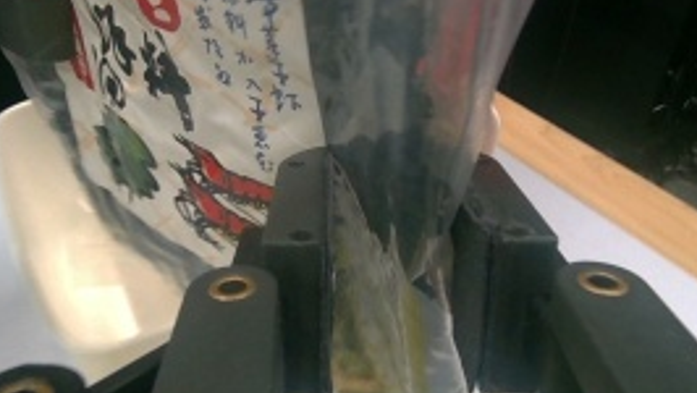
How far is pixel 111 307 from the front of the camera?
292 mm

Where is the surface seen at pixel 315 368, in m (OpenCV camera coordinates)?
(-0.004, 0.022, 0.074)

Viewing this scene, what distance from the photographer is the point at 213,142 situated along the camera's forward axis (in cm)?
12.2

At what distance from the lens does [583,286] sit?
0.223 ft

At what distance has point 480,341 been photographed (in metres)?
0.08

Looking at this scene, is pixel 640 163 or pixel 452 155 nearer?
pixel 452 155

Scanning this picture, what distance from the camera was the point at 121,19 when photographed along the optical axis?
11.9cm

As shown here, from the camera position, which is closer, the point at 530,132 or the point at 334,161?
the point at 334,161

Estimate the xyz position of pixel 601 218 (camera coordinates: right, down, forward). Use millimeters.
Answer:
(168, 14, 384)

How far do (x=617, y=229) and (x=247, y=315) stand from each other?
0.37 metres

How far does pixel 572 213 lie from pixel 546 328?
340 mm

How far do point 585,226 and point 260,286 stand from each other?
0.35 metres

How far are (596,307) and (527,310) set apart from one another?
0.041 ft

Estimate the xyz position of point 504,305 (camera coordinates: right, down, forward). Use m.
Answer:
(0.020, 0.014, 0.076)

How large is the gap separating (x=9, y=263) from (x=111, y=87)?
22.6 centimetres

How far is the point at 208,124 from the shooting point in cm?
11.9

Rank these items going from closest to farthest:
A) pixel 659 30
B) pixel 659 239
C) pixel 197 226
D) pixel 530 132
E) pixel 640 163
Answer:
pixel 197 226 < pixel 659 239 < pixel 530 132 < pixel 659 30 < pixel 640 163

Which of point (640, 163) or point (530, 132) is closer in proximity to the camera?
point (530, 132)

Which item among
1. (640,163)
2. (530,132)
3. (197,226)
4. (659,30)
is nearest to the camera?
(197,226)

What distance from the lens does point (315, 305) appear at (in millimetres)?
73

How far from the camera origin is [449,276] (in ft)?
0.29

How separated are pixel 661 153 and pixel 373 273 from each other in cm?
173.8

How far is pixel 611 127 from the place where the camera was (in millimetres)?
1544
